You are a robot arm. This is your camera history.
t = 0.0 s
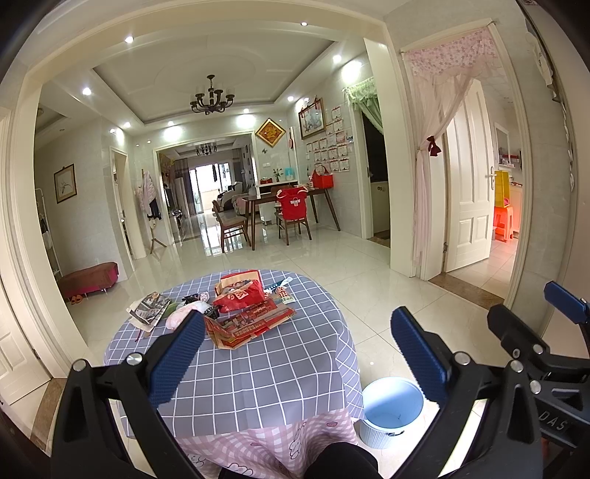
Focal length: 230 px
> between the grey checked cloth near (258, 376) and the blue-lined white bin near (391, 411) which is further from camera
The blue-lined white bin
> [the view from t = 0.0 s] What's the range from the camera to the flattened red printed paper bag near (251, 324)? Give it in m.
About 0.401 m
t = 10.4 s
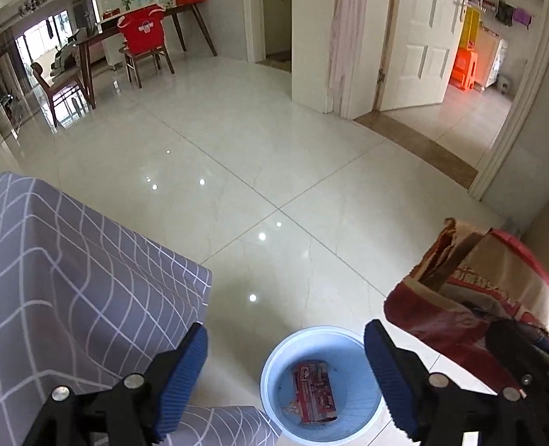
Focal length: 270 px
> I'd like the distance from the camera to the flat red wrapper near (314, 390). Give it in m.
About 0.573 m
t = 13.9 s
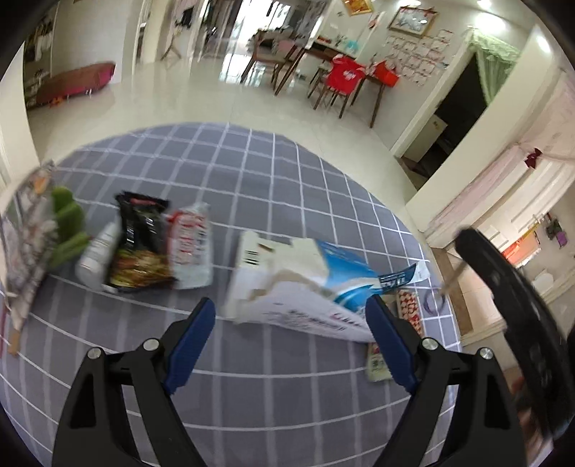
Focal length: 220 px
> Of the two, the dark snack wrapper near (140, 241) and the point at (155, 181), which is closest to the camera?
The dark snack wrapper near (140, 241)
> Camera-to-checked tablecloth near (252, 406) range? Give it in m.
About 0.103 m
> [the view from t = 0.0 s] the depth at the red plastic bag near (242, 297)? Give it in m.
About 0.462 m
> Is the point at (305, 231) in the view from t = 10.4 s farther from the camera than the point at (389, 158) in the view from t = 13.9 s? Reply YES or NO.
NO
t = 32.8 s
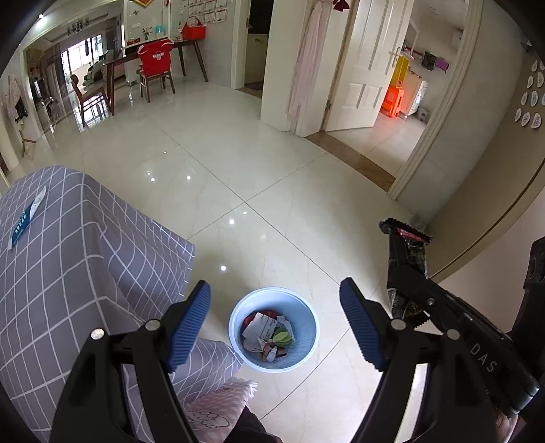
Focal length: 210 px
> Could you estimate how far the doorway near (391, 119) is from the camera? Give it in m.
About 2.245 m
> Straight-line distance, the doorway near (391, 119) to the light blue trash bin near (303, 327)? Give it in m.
About 2.853 m
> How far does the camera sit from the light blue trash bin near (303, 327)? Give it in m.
About 0.562 m
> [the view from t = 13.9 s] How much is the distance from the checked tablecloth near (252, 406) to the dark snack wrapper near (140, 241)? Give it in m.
About 0.125 m
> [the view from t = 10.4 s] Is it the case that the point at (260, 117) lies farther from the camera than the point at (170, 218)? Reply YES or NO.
YES
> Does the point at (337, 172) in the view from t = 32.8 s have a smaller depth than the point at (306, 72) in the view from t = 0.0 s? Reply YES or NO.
YES
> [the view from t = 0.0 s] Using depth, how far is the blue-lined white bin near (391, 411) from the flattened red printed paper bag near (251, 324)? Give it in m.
About 0.743 m
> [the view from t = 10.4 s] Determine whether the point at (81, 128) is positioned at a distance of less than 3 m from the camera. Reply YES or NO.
YES
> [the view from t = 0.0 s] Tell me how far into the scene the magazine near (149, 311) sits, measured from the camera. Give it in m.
About 0.438 m
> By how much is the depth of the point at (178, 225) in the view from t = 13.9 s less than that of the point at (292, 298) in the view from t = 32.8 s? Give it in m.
0.425 m
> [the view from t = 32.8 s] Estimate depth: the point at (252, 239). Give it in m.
About 0.916 m
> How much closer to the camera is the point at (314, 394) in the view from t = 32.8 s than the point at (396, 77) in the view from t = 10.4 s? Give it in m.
0.798 m
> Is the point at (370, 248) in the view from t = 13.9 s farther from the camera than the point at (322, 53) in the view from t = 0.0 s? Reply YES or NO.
NO
